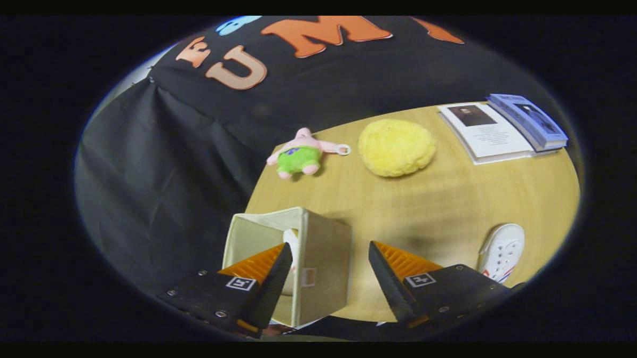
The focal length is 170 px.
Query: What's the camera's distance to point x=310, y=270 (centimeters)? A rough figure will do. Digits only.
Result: 21
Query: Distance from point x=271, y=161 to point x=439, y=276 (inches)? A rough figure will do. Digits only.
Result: 21
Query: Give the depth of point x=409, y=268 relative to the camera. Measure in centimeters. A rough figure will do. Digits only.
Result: 9
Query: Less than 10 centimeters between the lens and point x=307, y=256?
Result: no
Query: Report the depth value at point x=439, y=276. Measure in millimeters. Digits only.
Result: 69
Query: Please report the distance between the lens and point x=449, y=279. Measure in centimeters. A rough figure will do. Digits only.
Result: 6
